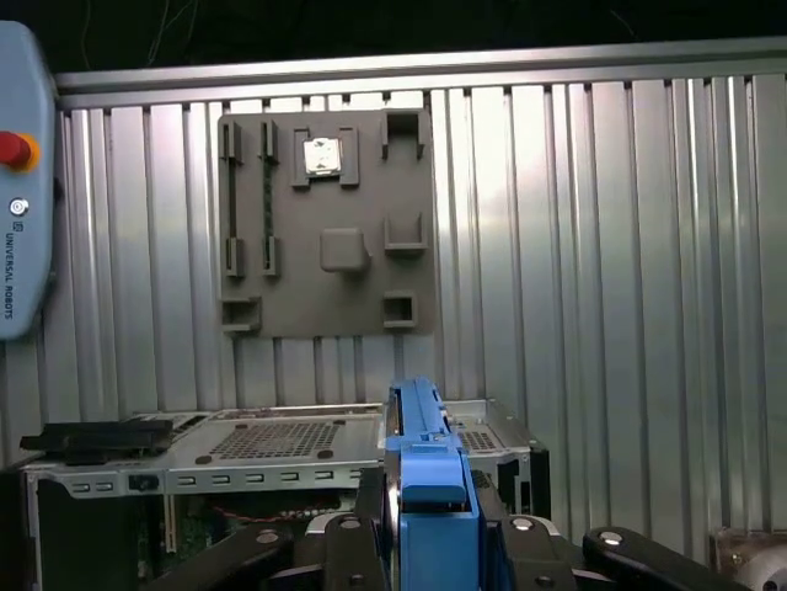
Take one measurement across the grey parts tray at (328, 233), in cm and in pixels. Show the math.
Physical size ≈ 21.2 cm
Edge pixels: (323, 113), (329, 334)
Apparent size = √((329 − 323)² + (334 − 113)²) = 221 px
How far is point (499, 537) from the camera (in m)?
0.11
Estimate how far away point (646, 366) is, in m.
0.47
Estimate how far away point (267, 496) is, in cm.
45.6
